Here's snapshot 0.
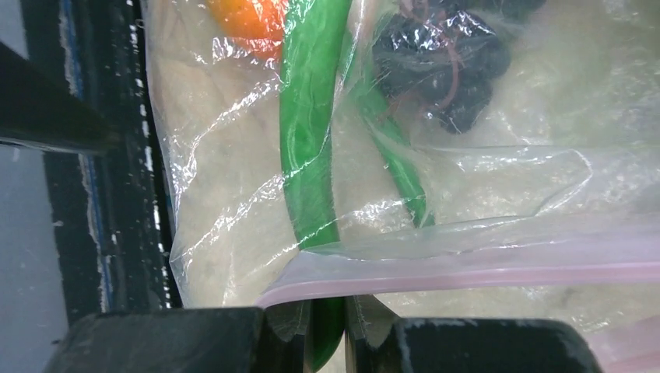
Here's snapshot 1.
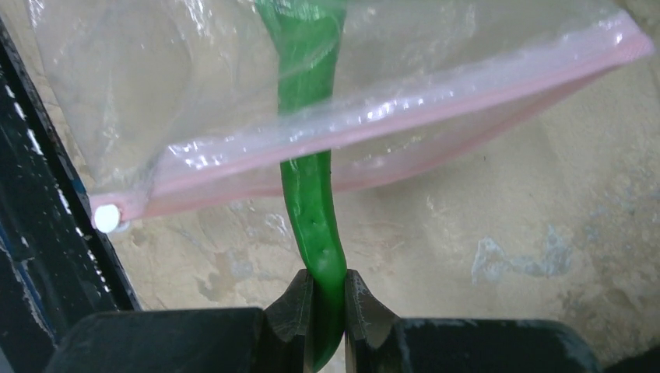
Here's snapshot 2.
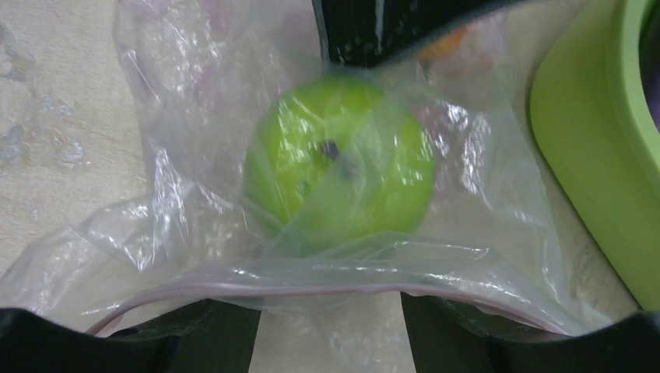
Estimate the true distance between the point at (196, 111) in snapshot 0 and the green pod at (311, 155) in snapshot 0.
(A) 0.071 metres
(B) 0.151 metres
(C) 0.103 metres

(B) 0.151 metres

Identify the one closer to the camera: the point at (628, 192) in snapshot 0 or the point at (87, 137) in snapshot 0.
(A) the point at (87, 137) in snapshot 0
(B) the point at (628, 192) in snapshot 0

(A) the point at (87, 137) in snapshot 0

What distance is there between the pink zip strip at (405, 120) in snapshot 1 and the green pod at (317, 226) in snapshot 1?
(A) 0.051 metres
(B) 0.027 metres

(A) 0.051 metres

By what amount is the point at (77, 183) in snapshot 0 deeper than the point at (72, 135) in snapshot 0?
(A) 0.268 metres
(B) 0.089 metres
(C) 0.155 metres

(C) 0.155 metres

